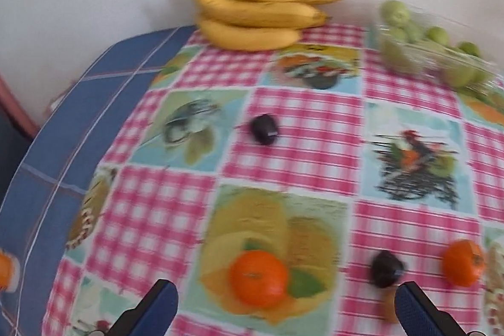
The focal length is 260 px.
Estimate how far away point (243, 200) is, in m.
0.223
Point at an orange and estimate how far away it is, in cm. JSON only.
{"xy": [259, 278], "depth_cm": 16.2}
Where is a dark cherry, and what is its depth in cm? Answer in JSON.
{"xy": [263, 126], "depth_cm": 23.2}
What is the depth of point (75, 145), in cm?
29.0
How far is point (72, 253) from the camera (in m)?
0.214
